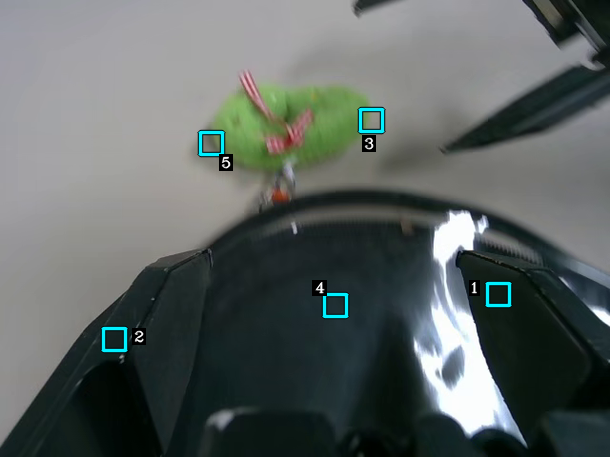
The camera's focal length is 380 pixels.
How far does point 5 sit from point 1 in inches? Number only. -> 5.7
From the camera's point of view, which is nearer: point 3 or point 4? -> point 4
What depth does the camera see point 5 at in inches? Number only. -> 7.2
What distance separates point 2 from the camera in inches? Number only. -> 2.4
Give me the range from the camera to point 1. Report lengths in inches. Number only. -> 3.3
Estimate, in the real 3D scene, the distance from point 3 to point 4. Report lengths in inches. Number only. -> 4.8
